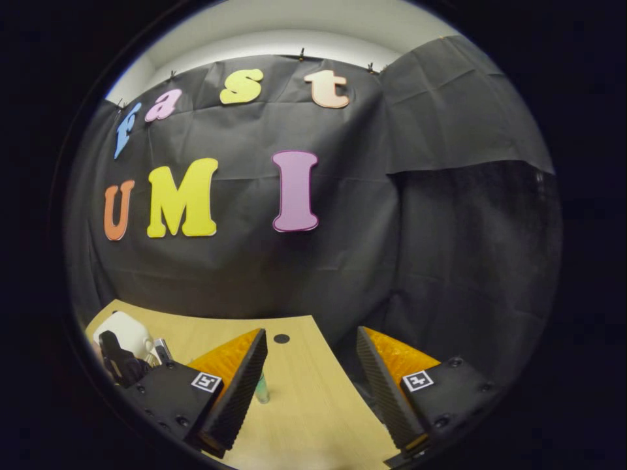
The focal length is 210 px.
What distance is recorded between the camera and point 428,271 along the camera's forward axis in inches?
28.82

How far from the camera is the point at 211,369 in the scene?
0.250 ft

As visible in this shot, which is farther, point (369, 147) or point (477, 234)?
point (369, 147)

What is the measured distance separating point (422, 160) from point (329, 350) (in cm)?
87.5

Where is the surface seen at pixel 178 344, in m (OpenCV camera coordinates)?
(-0.455, 0.416, 0.477)

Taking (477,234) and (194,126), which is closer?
(477,234)

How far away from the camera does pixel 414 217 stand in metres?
0.80

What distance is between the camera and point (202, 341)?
0.53 metres

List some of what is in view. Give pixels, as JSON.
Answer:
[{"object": "bottle", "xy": [263, 390]}, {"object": "suitcase", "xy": [123, 329]}]

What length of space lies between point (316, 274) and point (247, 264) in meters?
0.27

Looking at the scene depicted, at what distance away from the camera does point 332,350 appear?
83.8 cm

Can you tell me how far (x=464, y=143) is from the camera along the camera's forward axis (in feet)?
1.71

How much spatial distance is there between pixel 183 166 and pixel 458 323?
51.28 inches

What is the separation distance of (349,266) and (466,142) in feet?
2.41

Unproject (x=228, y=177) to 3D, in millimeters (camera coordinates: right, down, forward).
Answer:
(-316, -241, 687)

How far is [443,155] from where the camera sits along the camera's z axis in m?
0.62

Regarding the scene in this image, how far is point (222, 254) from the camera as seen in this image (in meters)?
0.69
